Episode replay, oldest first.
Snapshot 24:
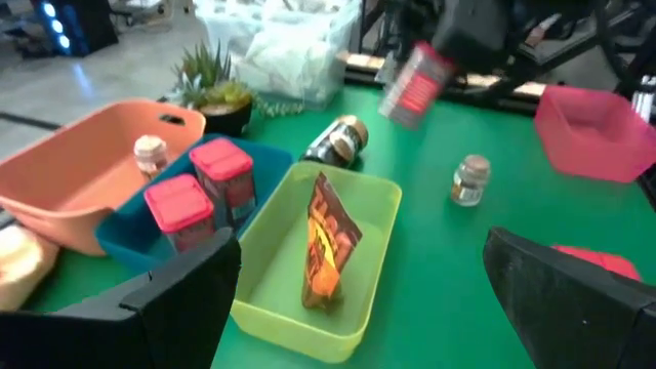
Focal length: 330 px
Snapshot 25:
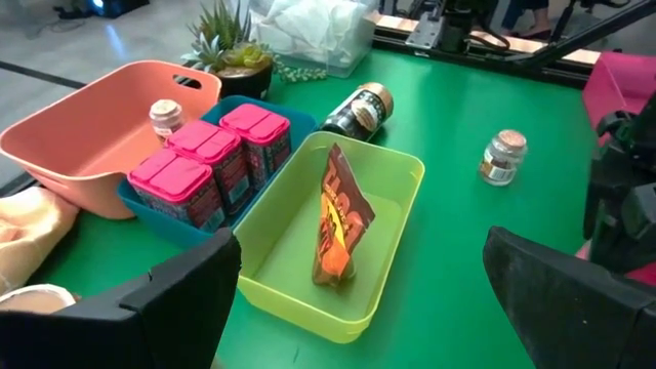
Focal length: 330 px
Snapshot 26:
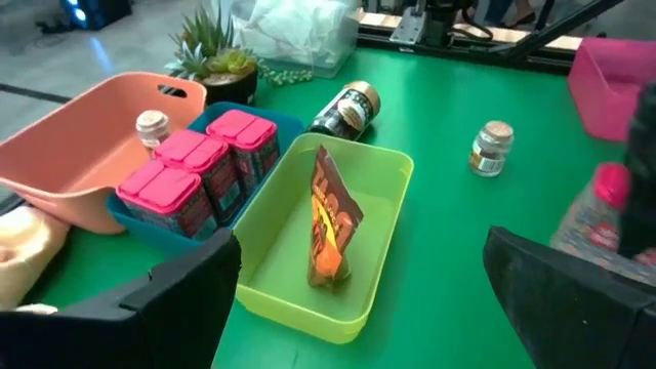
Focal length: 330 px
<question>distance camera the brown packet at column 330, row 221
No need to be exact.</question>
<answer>10 inches.</answer>
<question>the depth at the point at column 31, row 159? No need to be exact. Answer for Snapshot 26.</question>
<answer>14 inches.</answer>
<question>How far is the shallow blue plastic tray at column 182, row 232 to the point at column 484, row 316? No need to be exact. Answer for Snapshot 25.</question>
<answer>11 inches.</answer>
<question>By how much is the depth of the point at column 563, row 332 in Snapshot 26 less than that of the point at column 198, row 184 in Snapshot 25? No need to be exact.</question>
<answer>8 inches.</answer>
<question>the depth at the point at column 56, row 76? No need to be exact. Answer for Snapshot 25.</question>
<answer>90 inches.</answer>
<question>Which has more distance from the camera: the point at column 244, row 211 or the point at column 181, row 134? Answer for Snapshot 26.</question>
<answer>The point at column 181, row 134.</answer>
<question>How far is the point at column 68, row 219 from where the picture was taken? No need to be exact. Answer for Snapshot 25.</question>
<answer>13 inches.</answer>
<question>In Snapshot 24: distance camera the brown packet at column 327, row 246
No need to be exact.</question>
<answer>10 inches.</answer>
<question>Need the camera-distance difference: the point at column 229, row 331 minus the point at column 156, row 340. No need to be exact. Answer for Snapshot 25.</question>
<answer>9 inches.</answer>
